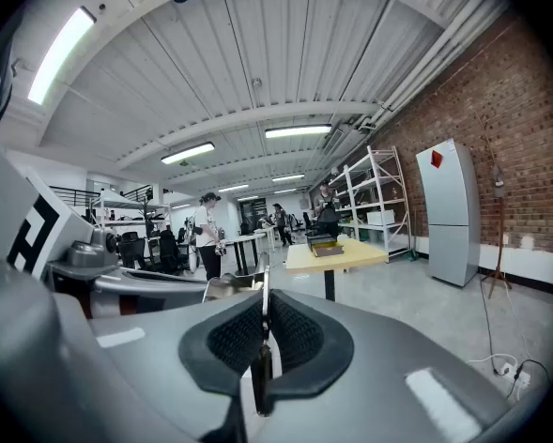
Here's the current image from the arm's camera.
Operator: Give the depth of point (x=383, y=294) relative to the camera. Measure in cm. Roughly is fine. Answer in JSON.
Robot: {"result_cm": 321}
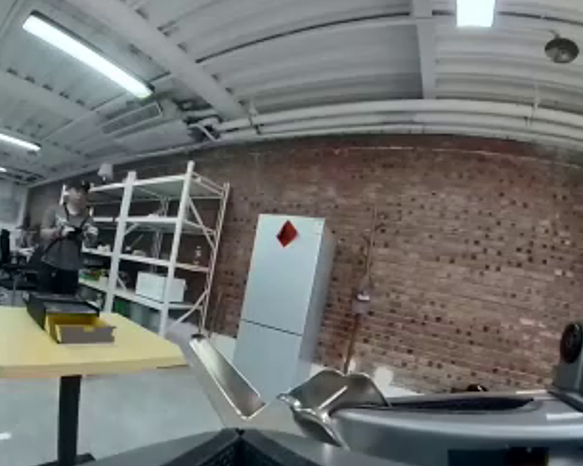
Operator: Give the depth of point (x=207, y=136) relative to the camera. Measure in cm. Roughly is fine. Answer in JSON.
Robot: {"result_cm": 805}
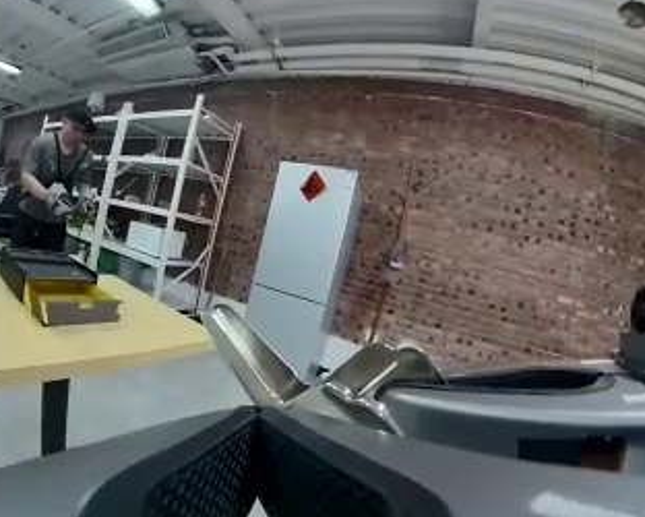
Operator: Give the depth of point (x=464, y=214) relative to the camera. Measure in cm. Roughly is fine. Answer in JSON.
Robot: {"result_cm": 540}
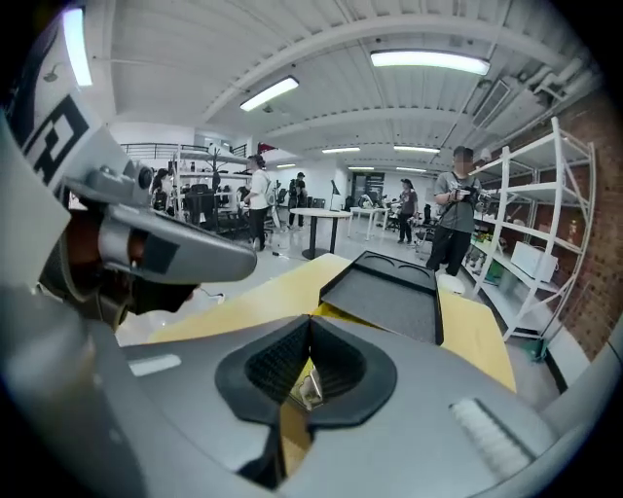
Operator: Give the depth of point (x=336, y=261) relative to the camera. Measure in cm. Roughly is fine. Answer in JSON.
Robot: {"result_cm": 129}
